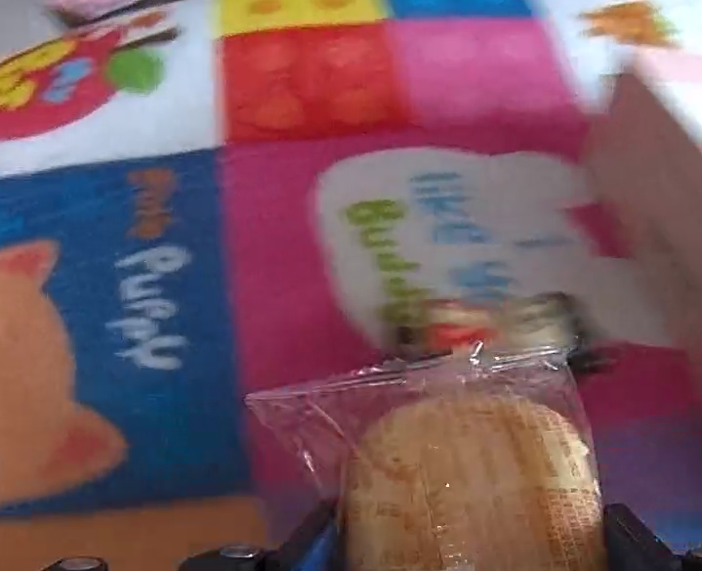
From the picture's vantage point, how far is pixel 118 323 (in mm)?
246

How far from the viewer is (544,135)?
35.4cm

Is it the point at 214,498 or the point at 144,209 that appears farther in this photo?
the point at 144,209

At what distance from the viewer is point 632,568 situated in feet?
0.327

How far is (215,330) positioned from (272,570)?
6.08 inches

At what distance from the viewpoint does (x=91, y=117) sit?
13.77 inches

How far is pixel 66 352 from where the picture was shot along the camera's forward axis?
23.4 centimetres

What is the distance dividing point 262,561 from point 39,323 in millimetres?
179

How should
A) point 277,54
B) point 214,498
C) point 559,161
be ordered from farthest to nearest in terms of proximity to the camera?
point 277,54 → point 559,161 → point 214,498

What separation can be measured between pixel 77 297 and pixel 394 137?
167 mm

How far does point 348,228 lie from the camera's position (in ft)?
0.956

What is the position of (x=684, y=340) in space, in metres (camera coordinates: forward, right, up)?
(0.235, 0.115, -0.018)

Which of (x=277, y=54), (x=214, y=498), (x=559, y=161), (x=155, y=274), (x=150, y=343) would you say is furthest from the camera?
(x=277, y=54)

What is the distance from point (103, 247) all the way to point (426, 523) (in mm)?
195

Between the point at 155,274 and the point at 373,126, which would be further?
the point at 373,126

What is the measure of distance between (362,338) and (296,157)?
0.118m

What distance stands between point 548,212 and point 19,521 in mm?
235

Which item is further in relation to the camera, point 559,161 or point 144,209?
point 559,161

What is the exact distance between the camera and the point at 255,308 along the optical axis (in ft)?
0.836

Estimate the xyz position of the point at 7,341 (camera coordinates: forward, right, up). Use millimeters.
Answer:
(237, -122, -17)

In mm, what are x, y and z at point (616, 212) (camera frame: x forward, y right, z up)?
(296, 112, 32)

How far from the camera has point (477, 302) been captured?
0.257 meters

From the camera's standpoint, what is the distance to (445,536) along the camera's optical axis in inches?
5.00
